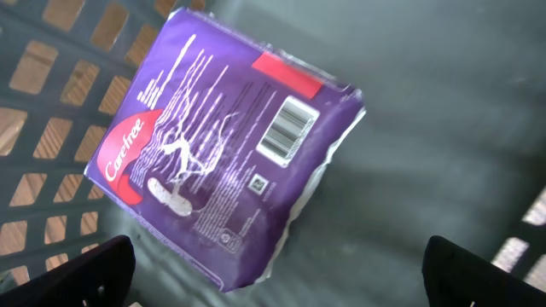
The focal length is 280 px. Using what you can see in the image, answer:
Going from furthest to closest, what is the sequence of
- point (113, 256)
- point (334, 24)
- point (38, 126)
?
1. point (334, 24)
2. point (38, 126)
3. point (113, 256)

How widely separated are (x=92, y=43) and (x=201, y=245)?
0.414 feet

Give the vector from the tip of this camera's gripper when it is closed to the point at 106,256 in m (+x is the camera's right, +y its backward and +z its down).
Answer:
(-0.048, 0.015, -0.004)

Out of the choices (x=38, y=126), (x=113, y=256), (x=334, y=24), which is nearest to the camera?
(x=113, y=256)

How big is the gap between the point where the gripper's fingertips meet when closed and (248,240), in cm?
5.6

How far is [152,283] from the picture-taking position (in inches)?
8.54

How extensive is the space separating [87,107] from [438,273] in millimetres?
194

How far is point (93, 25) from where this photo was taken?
5.77 inches

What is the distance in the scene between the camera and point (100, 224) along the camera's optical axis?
0.709 ft

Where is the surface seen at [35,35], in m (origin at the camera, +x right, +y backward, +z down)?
(-0.114, -0.131, -0.057)

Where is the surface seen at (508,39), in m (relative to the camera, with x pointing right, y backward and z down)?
(0.139, -0.162, -0.068)

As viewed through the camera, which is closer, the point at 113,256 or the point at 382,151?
the point at 113,256

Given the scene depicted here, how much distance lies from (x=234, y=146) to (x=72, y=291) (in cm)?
9.4

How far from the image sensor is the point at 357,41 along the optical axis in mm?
187

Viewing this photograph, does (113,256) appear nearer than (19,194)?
Yes

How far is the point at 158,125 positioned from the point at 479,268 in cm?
15.5

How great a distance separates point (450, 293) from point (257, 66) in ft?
0.413

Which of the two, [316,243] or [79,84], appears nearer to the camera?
[79,84]

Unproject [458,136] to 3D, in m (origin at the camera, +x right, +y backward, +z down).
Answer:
(0.111, -0.166, -0.011)

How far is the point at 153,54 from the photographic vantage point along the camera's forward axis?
0.164 meters

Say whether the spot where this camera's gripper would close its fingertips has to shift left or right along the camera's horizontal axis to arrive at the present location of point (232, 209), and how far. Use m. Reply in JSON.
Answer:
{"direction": "left", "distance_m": 0.021}

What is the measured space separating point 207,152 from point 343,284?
12.3 cm

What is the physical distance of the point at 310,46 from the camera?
0.644 feet

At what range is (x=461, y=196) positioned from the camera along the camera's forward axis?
164mm

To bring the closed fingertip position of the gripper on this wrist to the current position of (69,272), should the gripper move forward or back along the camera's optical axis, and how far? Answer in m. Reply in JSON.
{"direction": "back", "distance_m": 0.027}

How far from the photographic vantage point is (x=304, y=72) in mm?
146

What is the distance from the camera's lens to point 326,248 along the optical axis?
18.5cm
